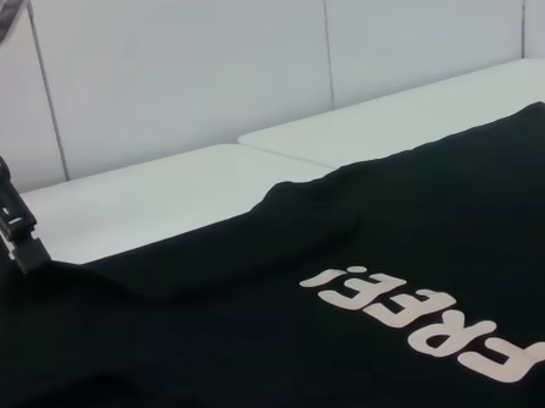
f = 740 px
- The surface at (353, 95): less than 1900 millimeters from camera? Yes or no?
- yes
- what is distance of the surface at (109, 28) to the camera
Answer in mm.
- ~837 millimeters
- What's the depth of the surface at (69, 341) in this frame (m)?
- ~0.456 meters
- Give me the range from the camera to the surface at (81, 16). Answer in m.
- ~0.816 meters
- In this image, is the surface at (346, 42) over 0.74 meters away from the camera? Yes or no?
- yes
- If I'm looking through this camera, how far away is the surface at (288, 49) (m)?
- ~0.987 meters
